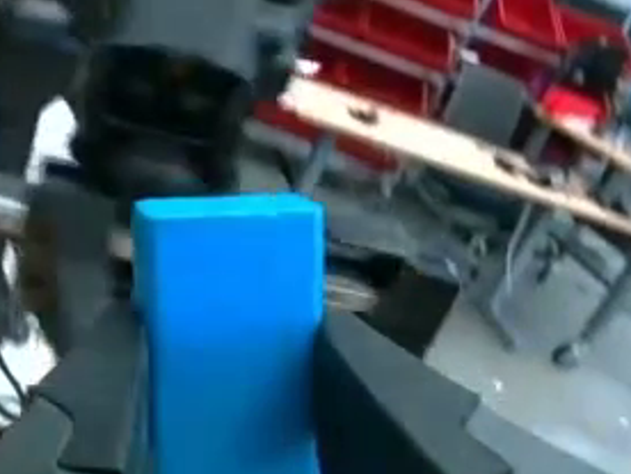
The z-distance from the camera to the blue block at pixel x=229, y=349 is 0.10 m.
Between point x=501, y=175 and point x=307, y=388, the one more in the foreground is point x=307, y=388.
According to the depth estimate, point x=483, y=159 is 3.63 m from the camera.
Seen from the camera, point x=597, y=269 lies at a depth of 4.03 m.
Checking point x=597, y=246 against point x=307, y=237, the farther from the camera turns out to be point x=597, y=246.
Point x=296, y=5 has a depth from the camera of 0.27 m.
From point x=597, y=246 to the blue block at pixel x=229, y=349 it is 4.35 m.
